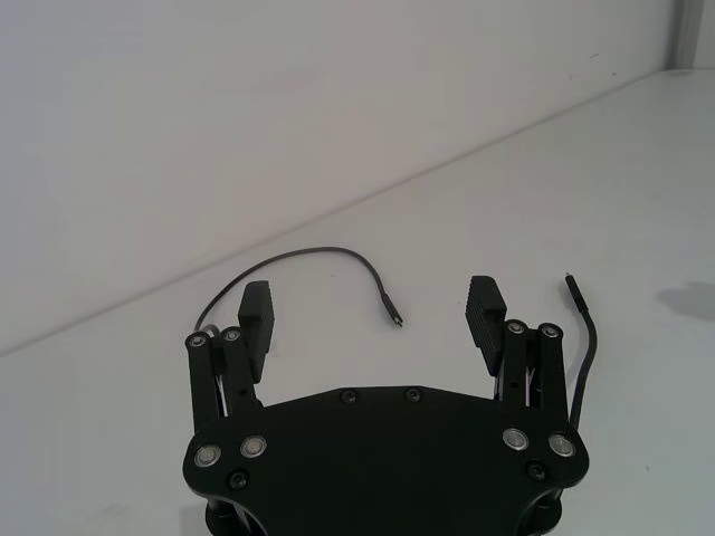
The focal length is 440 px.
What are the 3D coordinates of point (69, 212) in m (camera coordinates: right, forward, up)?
(-0.296, 0.450, 0.059)

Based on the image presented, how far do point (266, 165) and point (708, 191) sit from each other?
1.481 ft

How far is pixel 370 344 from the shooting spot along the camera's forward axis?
0.364 meters

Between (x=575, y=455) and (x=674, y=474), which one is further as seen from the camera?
(x=674, y=474)

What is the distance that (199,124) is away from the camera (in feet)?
1.552

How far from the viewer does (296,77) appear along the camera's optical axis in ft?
1.602

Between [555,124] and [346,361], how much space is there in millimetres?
494

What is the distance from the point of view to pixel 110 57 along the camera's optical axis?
410mm

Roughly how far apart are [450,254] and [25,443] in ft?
1.356

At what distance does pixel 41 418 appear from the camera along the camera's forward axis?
387mm

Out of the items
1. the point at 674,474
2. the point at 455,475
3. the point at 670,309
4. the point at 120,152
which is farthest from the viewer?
the point at 120,152

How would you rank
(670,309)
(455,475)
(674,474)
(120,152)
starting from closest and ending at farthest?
(455,475) < (674,474) < (670,309) < (120,152)

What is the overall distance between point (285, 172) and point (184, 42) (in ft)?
0.560

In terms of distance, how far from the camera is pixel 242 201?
0.530 m

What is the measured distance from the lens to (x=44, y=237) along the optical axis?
0.447m

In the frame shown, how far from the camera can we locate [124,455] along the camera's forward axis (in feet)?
1.085

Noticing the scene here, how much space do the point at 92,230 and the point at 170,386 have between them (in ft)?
0.681

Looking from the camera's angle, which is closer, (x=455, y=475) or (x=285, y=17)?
(x=455, y=475)

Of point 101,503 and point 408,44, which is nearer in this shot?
point 101,503

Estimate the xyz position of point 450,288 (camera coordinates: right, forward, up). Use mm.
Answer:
(84, 393, -17)

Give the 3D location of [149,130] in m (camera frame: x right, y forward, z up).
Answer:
(-0.216, 0.454, 0.145)

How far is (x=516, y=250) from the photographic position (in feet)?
1.345

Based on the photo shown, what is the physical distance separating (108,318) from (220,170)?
0.211 metres
